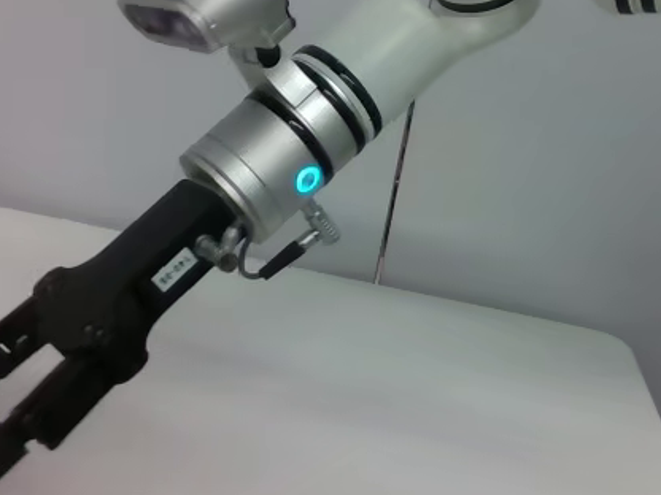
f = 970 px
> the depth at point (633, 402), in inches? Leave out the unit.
27.5
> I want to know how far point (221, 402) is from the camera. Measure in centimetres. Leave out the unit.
59.8
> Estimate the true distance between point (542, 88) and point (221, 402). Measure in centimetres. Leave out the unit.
37.5
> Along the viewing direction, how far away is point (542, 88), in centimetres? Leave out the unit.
78.0
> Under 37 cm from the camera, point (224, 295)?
nope
